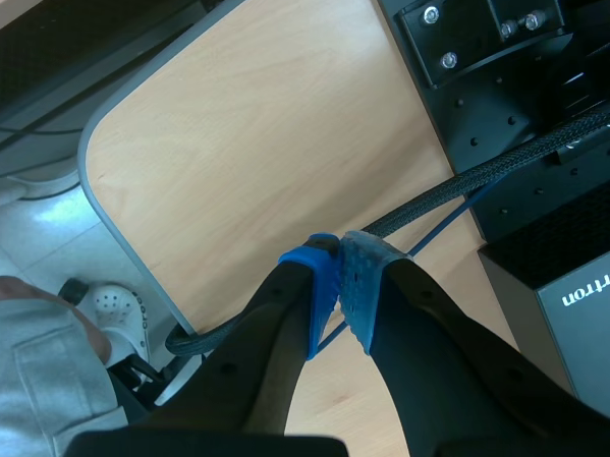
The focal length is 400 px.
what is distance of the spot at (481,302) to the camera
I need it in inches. 12.8 in from the camera.
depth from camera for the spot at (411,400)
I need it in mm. Around 91 mm.
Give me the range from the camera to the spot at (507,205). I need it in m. Close to 0.295 m.
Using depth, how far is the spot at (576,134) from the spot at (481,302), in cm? That's roughly 15.0 cm.
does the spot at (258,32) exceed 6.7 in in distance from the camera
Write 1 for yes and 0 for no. 1
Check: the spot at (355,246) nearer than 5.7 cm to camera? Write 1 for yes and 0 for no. 0
